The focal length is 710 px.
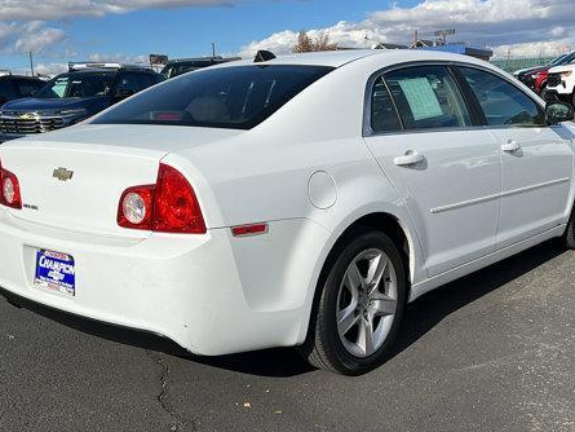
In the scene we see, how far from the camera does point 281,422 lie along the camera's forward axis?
305 centimetres

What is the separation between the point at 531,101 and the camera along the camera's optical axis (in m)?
5.08

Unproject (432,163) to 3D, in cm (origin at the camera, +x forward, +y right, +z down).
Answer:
(380, 77, -28)

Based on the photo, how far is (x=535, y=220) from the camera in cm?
488

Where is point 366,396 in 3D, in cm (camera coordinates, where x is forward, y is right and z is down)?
(329, 36, 83)

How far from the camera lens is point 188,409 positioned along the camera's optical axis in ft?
10.3

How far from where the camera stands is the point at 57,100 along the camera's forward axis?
1099cm

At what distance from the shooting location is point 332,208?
10.4 feet

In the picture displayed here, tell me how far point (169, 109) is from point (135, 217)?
3.48 ft

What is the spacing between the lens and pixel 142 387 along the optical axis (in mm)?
3366

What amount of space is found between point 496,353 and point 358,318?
82cm

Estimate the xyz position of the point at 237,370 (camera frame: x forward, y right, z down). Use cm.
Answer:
(355, -25, 78)

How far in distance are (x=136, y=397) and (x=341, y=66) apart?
1.95 m

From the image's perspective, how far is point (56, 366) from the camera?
3566 mm

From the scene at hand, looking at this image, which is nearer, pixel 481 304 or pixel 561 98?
pixel 481 304

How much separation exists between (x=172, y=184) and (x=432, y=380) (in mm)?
1616

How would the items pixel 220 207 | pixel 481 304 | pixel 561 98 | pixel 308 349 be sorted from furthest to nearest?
pixel 561 98 > pixel 481 304 > pixel 308 349 > pixel 220 207

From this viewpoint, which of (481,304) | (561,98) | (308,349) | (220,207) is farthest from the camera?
(561,98)

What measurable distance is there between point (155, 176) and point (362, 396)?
1402 mm

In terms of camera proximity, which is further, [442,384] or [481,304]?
[481,304]

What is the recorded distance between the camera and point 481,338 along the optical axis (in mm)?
3979

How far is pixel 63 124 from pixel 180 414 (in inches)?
328

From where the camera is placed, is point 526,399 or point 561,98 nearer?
point 526,399
